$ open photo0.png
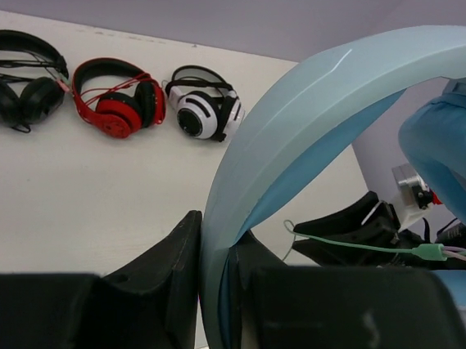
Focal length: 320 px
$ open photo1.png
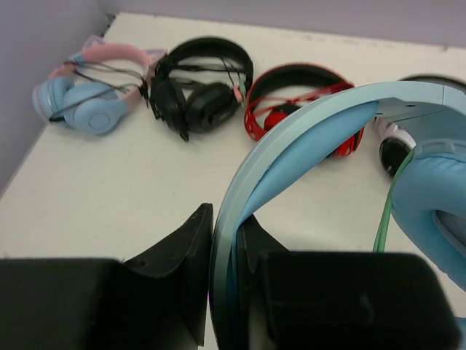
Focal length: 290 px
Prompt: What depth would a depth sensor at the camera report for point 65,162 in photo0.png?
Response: Approx. 22.3 in

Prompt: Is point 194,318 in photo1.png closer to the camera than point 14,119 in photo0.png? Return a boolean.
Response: True

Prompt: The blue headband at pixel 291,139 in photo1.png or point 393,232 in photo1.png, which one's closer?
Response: The blue headband at pixel 291,139 in photo1.png

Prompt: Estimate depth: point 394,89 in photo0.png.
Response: Approx. 3.4 in

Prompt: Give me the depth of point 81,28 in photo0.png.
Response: Approx. 27.5 in

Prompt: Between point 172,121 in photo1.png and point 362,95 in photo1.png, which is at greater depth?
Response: Point 172,121 in photo1.png

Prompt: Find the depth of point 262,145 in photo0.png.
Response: Approx. 3.7 in

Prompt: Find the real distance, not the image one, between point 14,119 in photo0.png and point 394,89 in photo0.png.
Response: Approx. 23.3 in

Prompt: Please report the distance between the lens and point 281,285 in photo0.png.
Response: Approx. 1.3 in

